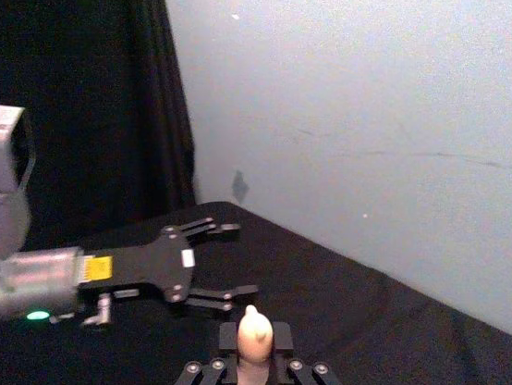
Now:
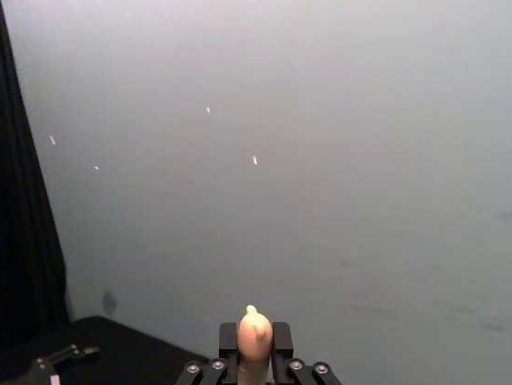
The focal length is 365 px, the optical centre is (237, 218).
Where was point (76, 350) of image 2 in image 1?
[212, 224]
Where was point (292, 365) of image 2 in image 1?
on the gripper
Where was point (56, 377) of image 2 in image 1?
[189, 251]
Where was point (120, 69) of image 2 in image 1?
out of view
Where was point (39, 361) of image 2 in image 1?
[169, 230]
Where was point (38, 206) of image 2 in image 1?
[169, 75]
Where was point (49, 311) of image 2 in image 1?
[177, 191]
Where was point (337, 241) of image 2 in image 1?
out of view
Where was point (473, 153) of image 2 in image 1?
out of view
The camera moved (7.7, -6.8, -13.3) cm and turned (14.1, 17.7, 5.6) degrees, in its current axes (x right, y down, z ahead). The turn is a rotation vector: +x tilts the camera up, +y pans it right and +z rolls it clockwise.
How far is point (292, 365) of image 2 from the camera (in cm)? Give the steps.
In image 1: it moves with the camera, so can't triangulate
Depth ~ 13.5 cm
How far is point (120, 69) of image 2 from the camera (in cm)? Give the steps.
In image 1: out of view, so can't triangulate
Depth ~ 67.4 cm
